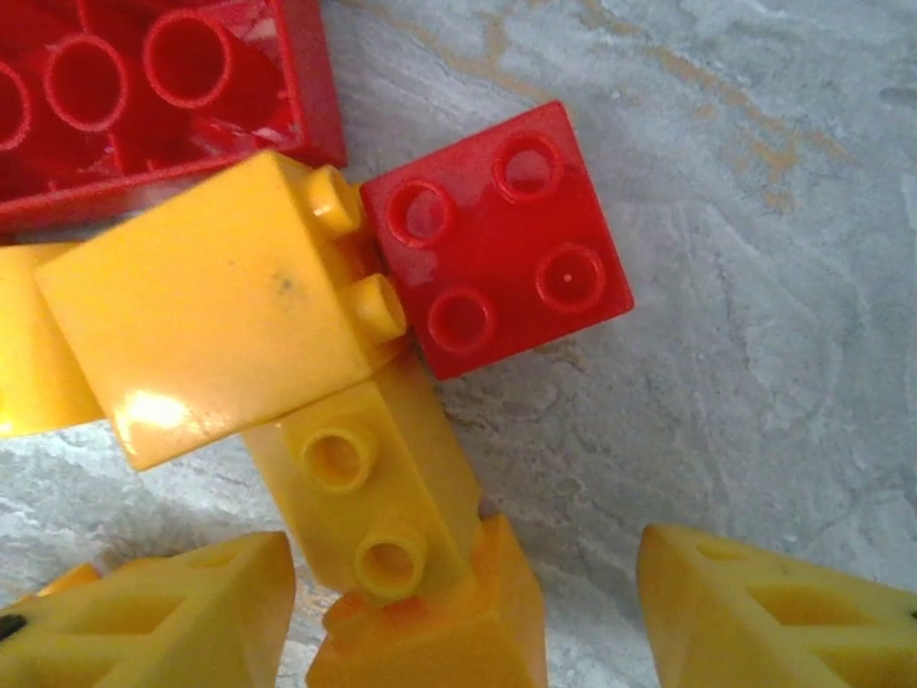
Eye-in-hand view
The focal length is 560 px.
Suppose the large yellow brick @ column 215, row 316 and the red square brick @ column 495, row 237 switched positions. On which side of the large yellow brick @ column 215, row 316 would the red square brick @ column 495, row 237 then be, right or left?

Left.

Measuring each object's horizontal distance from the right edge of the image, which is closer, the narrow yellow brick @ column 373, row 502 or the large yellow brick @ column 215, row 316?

The narrow yellow brick.

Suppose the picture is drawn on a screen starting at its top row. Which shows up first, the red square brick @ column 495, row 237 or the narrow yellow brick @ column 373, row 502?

The red square brick.

